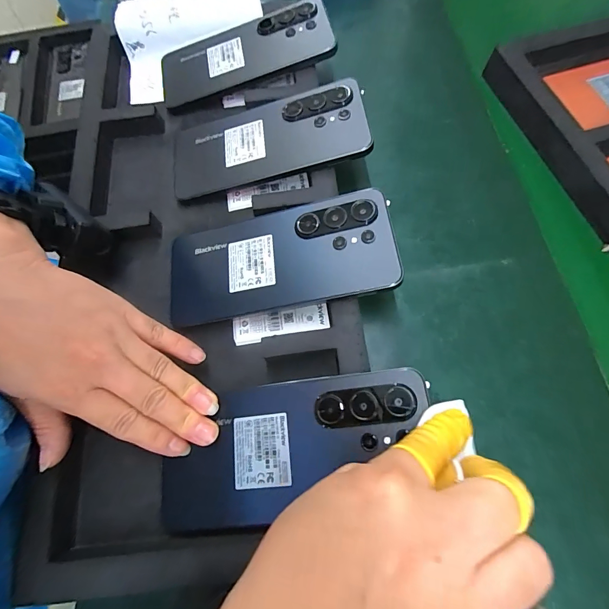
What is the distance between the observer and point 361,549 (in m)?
0.130

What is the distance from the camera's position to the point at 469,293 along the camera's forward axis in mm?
268

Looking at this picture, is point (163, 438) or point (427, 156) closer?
point (163, 438)

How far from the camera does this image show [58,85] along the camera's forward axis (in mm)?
494

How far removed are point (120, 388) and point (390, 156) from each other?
285 millimetres

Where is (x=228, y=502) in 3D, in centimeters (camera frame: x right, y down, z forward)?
(-4.6, 11.7, 21.3)

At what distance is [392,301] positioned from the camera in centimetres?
27.3

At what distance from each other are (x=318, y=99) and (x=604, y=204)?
0.809ft

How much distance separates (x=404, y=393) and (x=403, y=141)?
0.761 feet

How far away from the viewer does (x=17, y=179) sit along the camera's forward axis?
0.230 m

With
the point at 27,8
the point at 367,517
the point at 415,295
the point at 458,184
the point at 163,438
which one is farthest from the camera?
the point at 27,8

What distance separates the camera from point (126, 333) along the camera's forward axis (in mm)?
215

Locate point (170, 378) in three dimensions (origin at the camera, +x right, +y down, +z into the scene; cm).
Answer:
(-8.5, 4.7, 22.5)

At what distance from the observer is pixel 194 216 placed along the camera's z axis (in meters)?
0.293

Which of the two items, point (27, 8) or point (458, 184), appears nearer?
point (458, 184)

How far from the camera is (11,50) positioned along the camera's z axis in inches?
20.45

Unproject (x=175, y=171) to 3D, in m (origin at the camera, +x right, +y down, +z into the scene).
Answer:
(-0.114, -0.118, 0.303)

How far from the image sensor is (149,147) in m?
0.324

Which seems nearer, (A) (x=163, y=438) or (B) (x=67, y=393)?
(B) (x=67, y=393)

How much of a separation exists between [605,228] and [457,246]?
125 millimetres

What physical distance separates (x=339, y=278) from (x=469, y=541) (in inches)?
6.02

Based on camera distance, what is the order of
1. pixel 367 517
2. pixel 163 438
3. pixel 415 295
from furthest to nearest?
pixel 415 295 > pixel 163 438 > pixel 367 517

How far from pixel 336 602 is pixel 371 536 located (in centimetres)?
2.6
